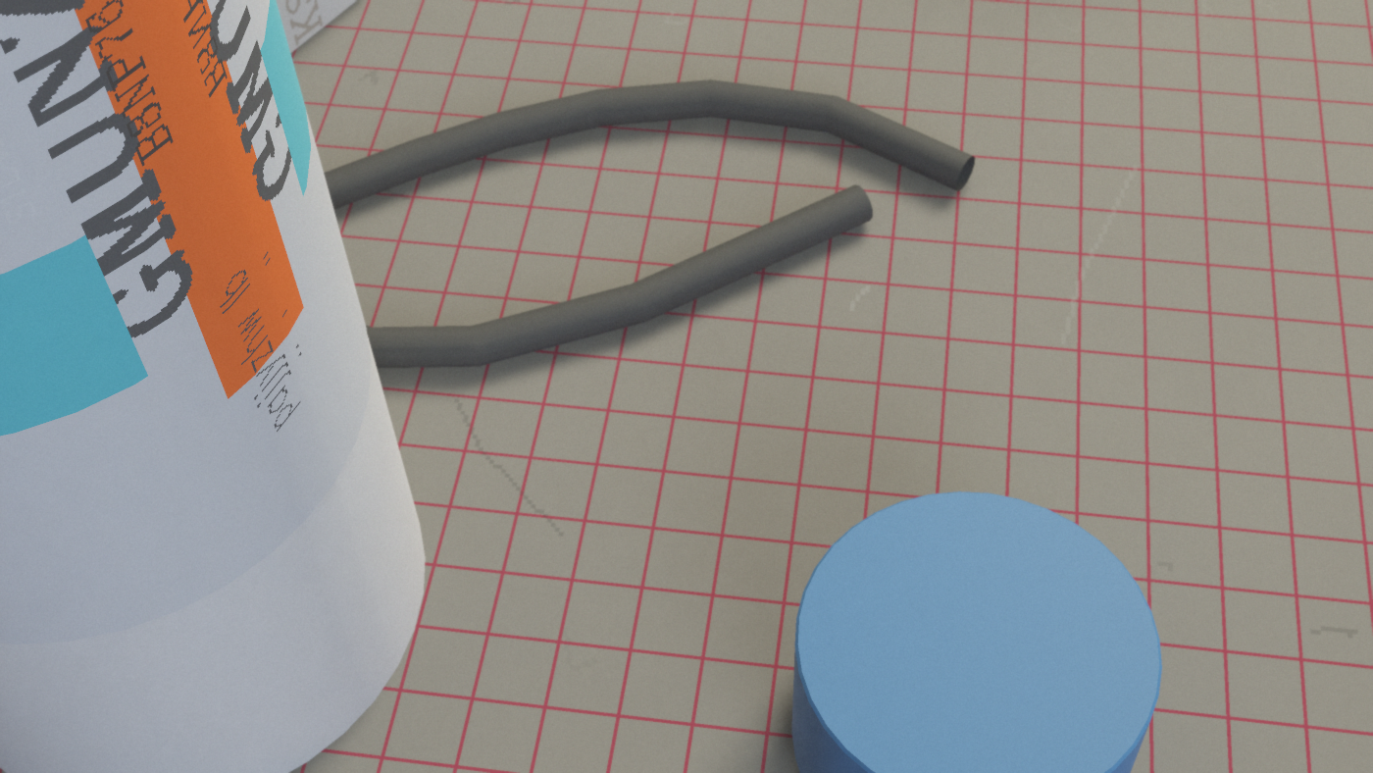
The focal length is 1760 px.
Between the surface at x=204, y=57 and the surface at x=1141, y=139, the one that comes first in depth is the surface at x=204, y=57.
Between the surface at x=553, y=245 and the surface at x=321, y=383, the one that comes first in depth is the surface at x=321, y=383.
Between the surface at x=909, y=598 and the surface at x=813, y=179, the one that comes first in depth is the surface at x=909, y=598.
